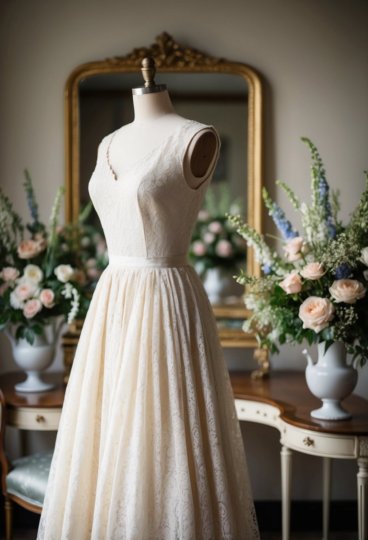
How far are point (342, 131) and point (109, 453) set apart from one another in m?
2.05

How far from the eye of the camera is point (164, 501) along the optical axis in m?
1.56

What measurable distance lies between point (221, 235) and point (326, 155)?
2.13 ft

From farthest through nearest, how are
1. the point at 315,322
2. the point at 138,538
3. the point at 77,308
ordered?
the point at 77,308 → the point at 315,322 → the point at 138,538

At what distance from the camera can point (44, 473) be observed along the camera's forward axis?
235 cm

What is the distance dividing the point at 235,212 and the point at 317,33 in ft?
3.12

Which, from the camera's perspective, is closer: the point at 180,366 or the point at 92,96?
the point at 180,366

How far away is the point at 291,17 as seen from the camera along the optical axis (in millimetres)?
2908

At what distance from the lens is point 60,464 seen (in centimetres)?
168

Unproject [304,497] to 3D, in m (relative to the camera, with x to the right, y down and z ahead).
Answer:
(0.61, 1.15, 3.05)

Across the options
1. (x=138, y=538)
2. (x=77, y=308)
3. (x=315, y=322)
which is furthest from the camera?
(x=77, y=308)

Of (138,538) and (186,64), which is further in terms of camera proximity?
(186,64)

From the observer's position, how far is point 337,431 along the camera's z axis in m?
2.17

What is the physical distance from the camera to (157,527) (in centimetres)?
155

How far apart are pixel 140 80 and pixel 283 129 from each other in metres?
0.74

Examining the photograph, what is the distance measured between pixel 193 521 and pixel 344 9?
246 centimetres

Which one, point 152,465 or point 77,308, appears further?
point 77,308

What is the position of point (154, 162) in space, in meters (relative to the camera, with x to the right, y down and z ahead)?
(-0.08, -0.29, 1.61)

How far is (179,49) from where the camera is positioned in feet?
9.50

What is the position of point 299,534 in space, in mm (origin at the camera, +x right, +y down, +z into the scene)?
(571, 1307, 2979)

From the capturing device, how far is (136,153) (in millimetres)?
1706

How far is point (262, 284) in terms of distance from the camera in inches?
90.2

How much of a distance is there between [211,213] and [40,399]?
1.18 m
